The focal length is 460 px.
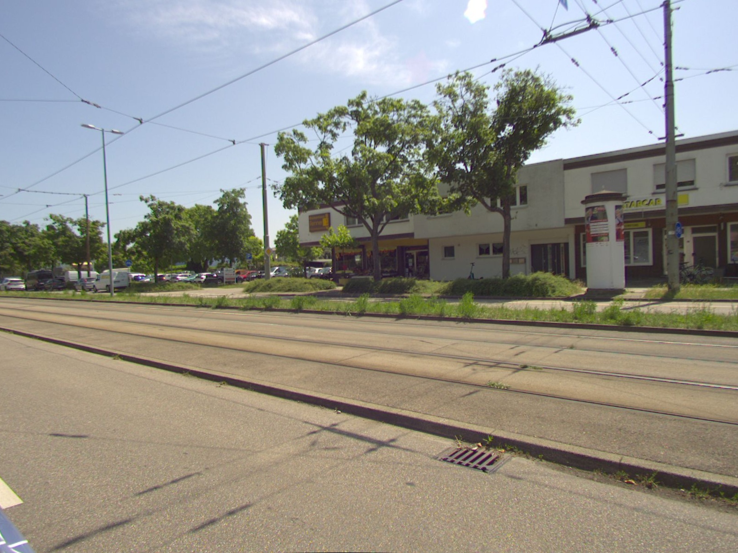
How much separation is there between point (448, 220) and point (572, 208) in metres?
7.64

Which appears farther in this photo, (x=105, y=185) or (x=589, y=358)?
(x=105, y=185)

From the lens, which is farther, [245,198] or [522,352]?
[245,198]

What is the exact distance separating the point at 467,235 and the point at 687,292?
14.1 metres

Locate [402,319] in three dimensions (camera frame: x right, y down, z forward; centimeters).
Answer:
(92, 114, 1269)

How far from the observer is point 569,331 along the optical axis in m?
9.70

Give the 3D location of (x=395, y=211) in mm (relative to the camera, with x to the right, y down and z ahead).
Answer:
(1467, -3605, 26496)

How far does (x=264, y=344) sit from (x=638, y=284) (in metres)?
20.9

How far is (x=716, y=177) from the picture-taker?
22582mm

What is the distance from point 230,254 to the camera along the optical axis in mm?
46486

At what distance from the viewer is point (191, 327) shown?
12.9m

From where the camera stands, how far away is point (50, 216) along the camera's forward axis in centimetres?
5664

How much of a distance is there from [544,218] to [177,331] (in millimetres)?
22135

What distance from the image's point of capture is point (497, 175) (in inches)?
828

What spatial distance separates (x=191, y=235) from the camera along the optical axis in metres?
43.0

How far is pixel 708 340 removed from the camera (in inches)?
325

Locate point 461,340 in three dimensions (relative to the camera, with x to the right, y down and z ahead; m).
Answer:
(1.79, 1.22, 9.07)

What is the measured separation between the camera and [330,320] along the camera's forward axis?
44.2 feet

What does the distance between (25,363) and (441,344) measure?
25.3ft

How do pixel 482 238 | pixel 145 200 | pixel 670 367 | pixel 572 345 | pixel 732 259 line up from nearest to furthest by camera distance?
1. pixel 670 367
2. pixel 572 345
3. pixel 732 259
4. pixel 482 238
5. pixel 145 200

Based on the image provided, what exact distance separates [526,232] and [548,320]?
20.6 metres

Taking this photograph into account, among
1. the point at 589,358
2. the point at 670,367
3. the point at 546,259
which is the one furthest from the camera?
the point at 546,259

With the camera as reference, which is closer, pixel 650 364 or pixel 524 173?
pixel 650 364
